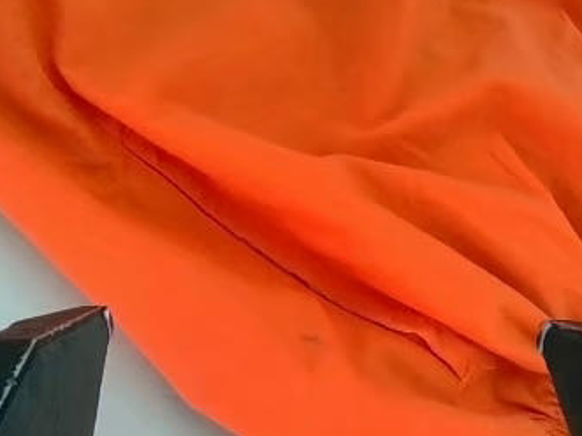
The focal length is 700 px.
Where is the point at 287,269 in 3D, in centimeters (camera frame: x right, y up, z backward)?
(-0.1, -1.6, -20.8)

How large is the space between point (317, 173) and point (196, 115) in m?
0.039

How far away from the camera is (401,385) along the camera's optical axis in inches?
7.98

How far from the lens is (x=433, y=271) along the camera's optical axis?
0.203 meters

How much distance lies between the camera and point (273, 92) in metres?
0.225

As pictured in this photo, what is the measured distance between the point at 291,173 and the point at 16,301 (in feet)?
0.276

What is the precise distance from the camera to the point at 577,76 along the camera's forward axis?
26.0 cm

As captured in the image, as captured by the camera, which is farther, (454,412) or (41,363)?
(454,412)

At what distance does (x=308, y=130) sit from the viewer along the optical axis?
0.224 m

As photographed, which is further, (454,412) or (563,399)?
(454,412)

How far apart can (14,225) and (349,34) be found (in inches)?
4.86

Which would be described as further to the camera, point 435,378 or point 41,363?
point 435,378

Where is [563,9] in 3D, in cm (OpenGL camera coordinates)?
(10.8, 8.2, -28.5)

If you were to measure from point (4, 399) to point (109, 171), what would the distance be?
140 millimetres

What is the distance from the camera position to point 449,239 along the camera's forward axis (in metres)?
0.217

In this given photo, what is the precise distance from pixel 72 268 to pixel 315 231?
0.068 meters

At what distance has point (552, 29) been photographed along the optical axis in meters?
0.275

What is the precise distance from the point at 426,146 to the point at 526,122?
1.44 inches

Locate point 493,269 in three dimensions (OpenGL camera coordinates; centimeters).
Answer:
(6.3, -1.6, -21.8)

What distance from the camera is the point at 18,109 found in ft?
0.637

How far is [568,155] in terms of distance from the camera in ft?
0.788
